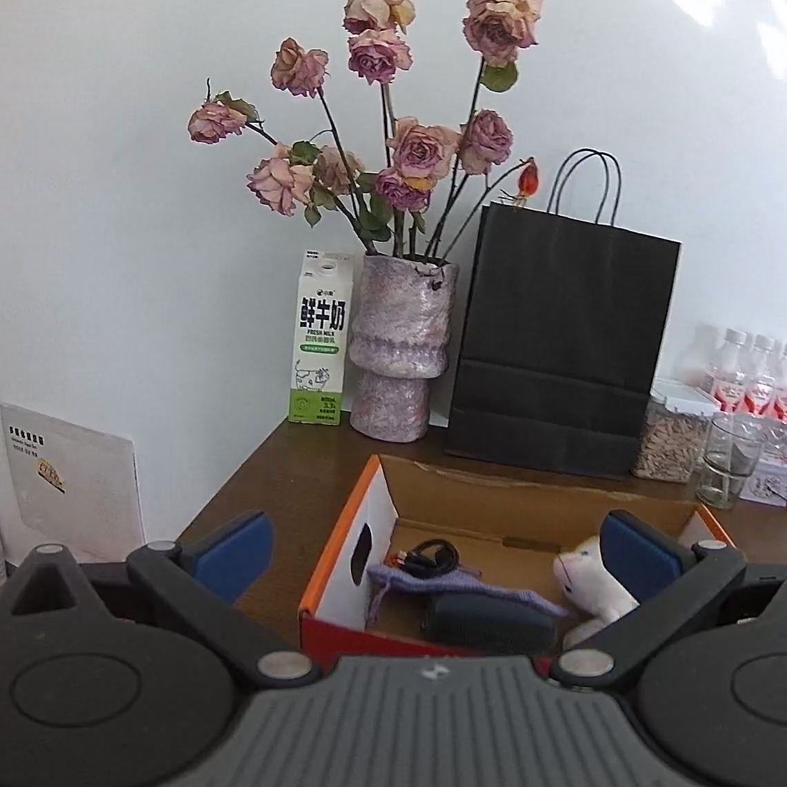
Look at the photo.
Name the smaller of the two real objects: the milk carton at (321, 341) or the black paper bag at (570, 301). milk carton
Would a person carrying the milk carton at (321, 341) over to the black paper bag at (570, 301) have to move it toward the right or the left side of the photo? right
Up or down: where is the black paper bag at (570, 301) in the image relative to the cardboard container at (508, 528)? up
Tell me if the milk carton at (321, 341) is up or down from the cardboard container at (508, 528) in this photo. up
